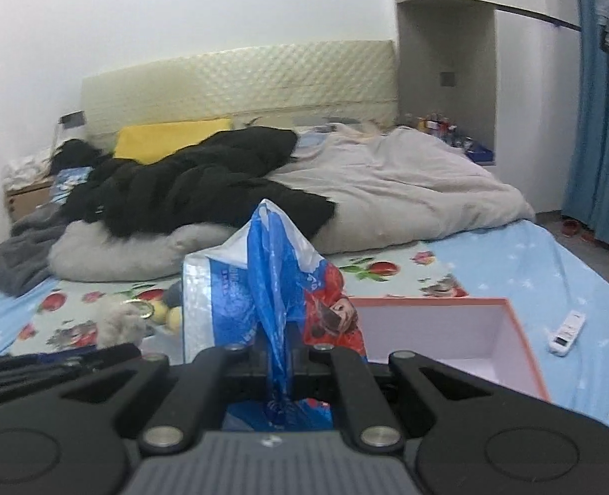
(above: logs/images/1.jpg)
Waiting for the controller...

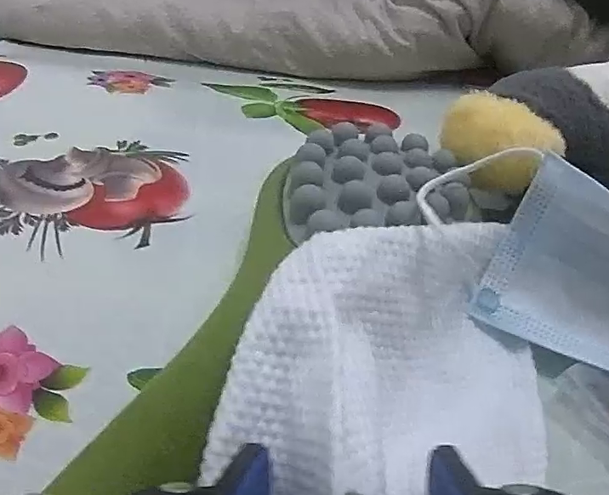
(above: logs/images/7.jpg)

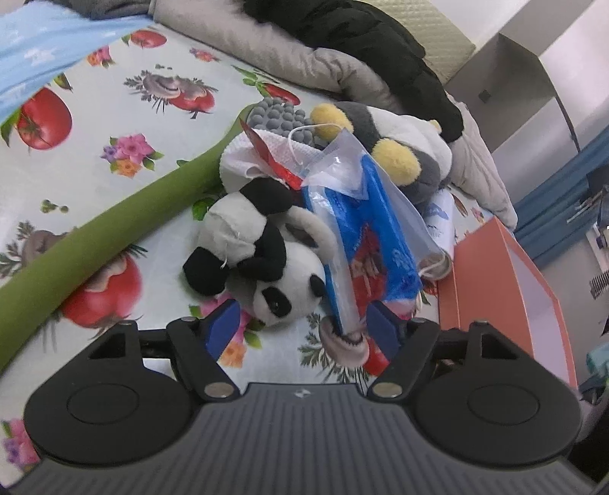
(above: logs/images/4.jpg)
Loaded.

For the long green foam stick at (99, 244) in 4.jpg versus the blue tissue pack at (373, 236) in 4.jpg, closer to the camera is the long green foam stick.
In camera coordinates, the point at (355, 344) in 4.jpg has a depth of 0.25 m.
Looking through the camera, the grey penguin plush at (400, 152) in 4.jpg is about 0.29 m away.
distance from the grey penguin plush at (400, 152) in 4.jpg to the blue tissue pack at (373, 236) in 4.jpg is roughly 0.12 m
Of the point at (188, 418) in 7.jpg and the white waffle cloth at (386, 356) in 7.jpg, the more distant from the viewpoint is the white waffle cloth at (386, 356) in 7.jpg.
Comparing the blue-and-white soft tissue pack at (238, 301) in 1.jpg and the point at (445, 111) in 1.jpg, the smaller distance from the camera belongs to the blue-and-white soft tissue pack at (238, 301) in 1.jpg.
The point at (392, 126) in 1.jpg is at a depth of 2.07 m.
